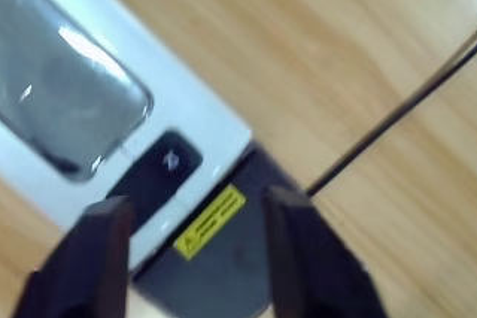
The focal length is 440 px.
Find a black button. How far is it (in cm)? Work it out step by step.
Pixel: (152, 179)
Endpoints: (136, 161), (171, 196)
Span in the image = √((171 − 136)² + (196 − 161)²) = 49 px
Physical span ≈ 2.0 cm
Depth = focal length × physical span / span in the image = 440 × 2.0 / 49 = 18.0 cm
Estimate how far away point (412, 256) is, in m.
0.420
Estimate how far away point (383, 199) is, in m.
0.414
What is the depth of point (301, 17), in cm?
39.5
